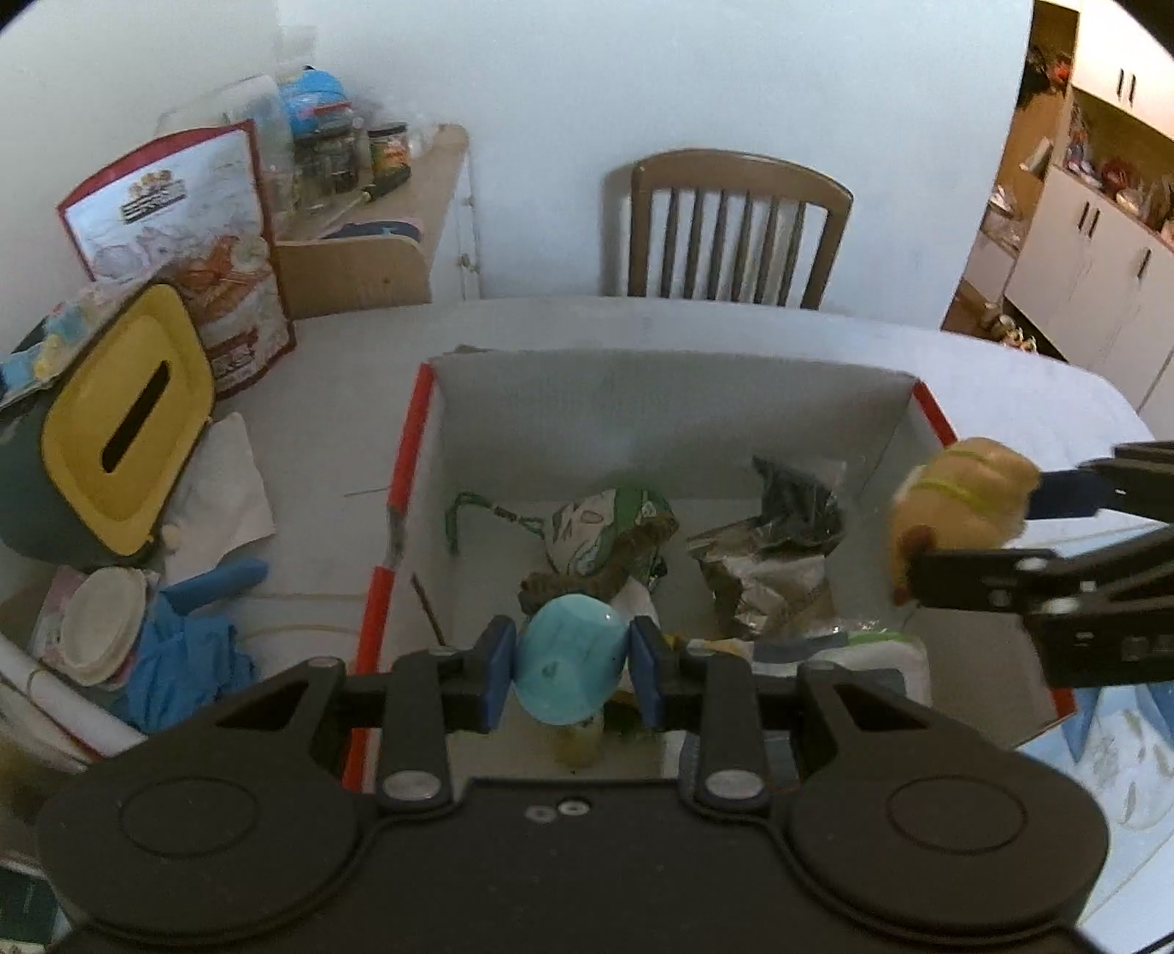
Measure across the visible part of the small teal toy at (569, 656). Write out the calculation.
Real size: about 3.7 cm
Edge pixels: (550, 724), (587, 596)
Size in pixels = sqrt((587 - 550)^2 + (724 - 596)^2) = 133 px
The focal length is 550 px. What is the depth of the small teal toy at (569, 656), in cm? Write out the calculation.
Depth = focal length * real size / size in pixels = 550 * 3.7 / 133 = 15.3 cm
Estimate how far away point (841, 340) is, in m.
0.483
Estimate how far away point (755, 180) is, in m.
0.872
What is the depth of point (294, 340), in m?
0.440
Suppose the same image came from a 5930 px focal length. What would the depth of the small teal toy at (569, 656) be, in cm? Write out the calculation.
Depth = focal length * real size / size in pixels = 5930 * 3.7 / 133 = 165.0 cm
